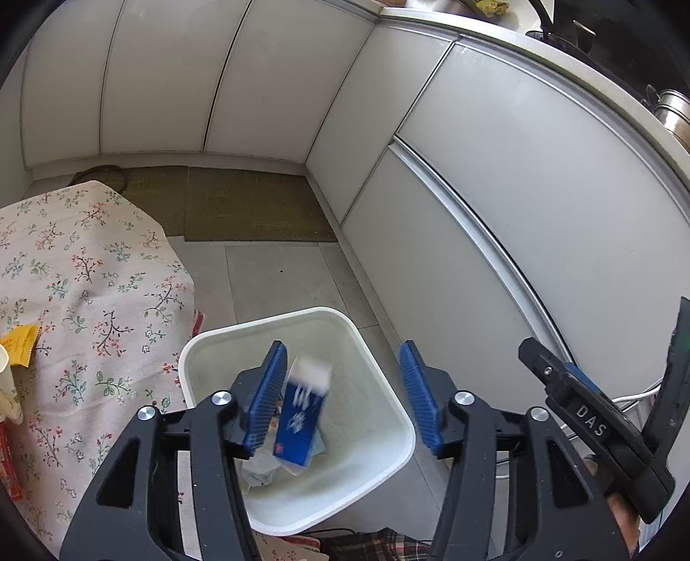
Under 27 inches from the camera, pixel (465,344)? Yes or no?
Yes.
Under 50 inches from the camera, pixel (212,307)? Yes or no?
Yes.
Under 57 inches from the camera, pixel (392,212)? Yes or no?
Yes.
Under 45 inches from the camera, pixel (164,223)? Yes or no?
Yes.
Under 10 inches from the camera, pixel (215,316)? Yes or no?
No.
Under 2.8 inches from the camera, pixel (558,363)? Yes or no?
No.
